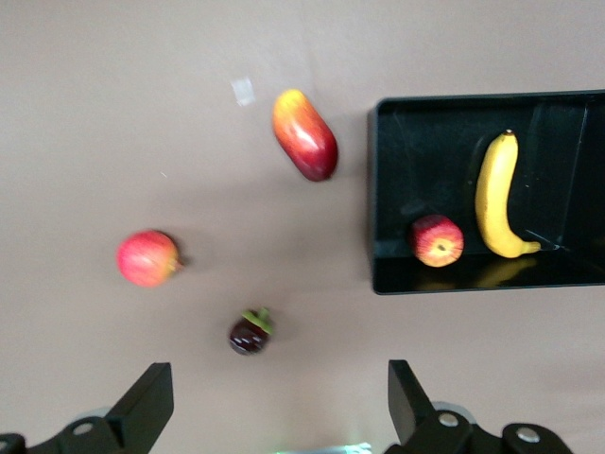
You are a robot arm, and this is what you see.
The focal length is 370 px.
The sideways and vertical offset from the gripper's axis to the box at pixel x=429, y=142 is 0.183 m right and 0.155 m up.
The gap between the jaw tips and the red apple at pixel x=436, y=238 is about 0.377 m.
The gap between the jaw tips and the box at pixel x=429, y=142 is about 0.433 m.
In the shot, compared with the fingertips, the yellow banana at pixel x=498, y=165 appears higher.
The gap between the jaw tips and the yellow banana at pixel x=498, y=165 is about 0.449 m.
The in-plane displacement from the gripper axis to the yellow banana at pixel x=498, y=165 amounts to 0.270 m right and 0.122 m up.
